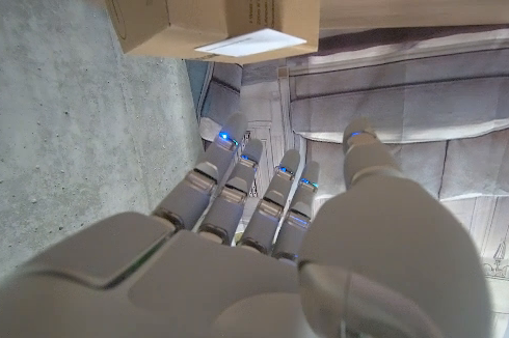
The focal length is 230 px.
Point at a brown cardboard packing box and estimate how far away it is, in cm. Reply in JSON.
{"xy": [214, 26], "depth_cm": 16.7}
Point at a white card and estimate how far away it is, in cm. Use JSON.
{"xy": [249, 43], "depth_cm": 18.8}
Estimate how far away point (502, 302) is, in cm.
66.3
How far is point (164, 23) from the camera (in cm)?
15.4
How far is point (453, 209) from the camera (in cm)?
60.1
